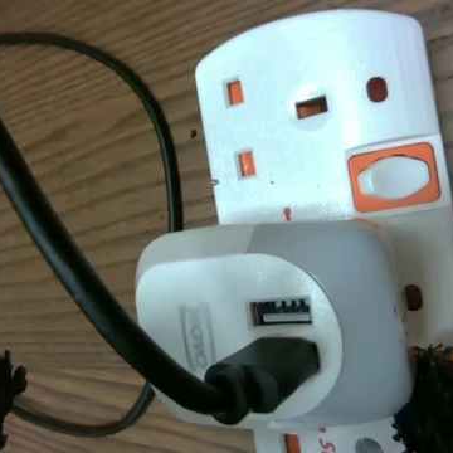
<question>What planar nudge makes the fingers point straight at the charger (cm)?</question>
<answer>3 to the left, then 5 up</answer>
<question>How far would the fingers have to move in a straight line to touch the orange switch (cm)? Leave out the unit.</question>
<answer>7</answer>
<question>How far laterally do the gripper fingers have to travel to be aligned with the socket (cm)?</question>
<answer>3 to the right</answer>
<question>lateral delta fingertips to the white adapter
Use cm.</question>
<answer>3 to the right</answer>
